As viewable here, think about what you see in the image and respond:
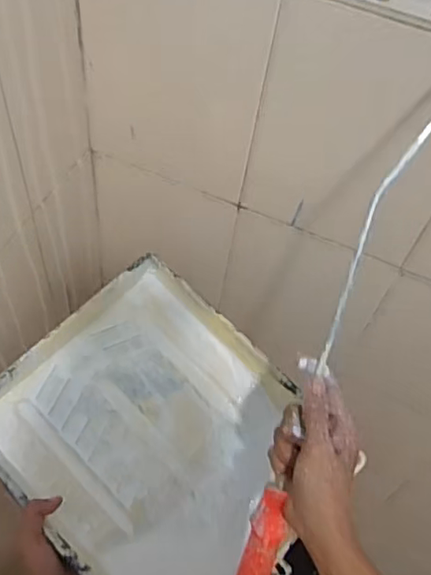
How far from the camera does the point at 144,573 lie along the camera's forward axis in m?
0.581

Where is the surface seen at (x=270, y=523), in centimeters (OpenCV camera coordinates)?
(4.7, 20.1, 47.7)

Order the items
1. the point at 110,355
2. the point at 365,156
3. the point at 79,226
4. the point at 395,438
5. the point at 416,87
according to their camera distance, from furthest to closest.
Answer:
1. the point at 395,438
2. the point at 79,226
3. the point at 110,355
4. the point at 365,156
5. the point at 416,87

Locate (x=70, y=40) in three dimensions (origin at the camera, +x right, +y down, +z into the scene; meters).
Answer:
(-0.146, -0.244, 0.604)

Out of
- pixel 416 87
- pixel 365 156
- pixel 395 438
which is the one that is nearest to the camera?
pixel 416 87

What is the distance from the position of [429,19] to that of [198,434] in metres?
0.442

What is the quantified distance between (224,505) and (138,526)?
0.100 m

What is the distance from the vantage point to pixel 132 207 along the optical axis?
858mm

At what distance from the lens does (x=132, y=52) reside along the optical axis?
64.7 cm

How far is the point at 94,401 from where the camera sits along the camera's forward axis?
639 millimetres

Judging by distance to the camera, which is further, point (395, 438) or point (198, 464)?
point (395, 438)

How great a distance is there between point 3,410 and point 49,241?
0.711 feet

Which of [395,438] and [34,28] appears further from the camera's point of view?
[395,438]

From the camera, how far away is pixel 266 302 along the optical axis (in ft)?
2.596

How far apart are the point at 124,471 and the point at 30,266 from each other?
0.879 ft

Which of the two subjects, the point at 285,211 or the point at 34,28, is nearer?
the point at 34,28

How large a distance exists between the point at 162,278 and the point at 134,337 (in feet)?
0.254

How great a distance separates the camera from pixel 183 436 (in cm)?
63.7

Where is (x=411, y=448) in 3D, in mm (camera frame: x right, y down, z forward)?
(358, 296, 1055)

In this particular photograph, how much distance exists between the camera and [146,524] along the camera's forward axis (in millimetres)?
597

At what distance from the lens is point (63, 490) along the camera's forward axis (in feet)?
1.959

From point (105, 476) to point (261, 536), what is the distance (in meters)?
0.204

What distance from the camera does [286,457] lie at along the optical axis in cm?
46.5
